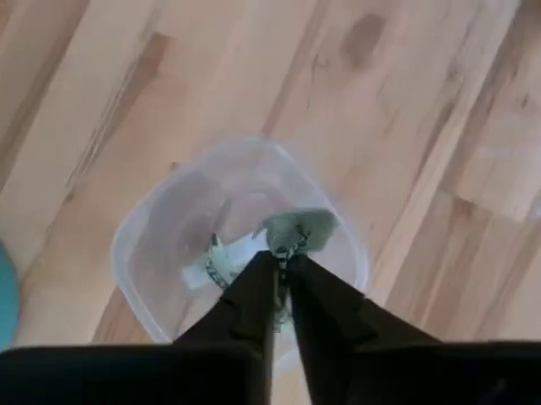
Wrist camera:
the point at (122, 71) camera distance (m): 0.204
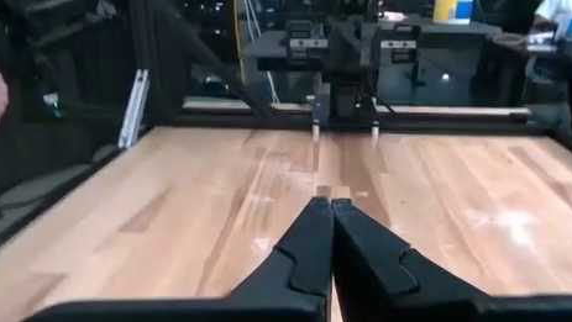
the point at (476, 263) camera distance (m): 0.385
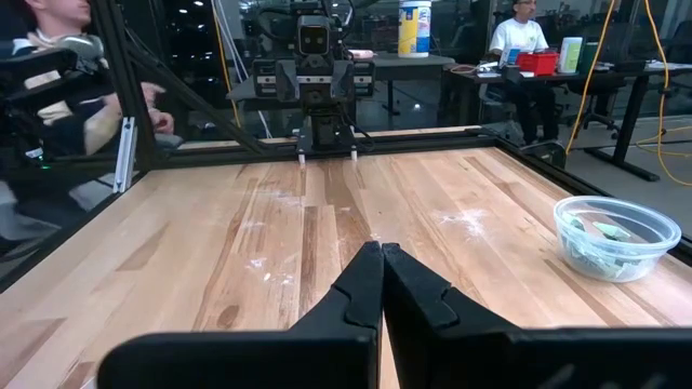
the table @ (476, 222) camera distance (m): 0.470
